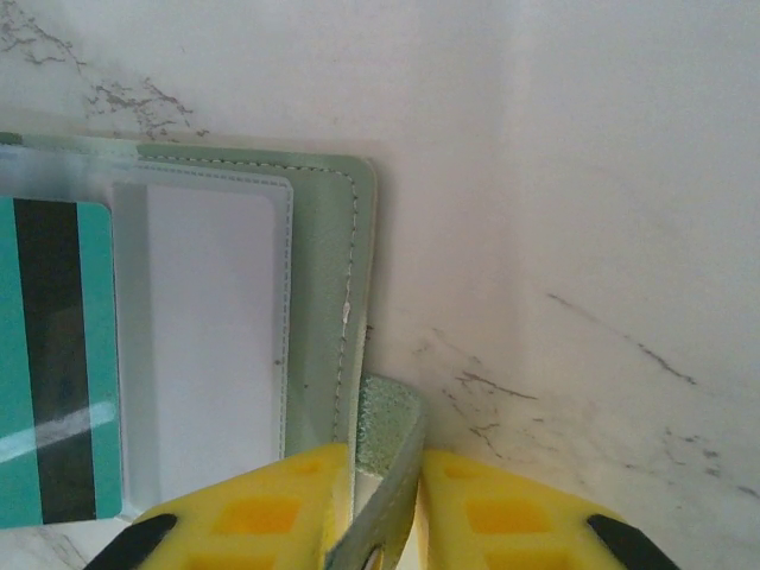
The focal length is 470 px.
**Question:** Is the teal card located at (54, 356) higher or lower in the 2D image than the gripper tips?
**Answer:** higher

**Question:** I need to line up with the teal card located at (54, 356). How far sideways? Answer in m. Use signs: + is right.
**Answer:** -0.081

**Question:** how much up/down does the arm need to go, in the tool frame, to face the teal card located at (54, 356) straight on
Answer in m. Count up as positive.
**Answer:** +0.009

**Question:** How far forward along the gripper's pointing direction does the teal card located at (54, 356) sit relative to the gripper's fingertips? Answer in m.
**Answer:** 0.026

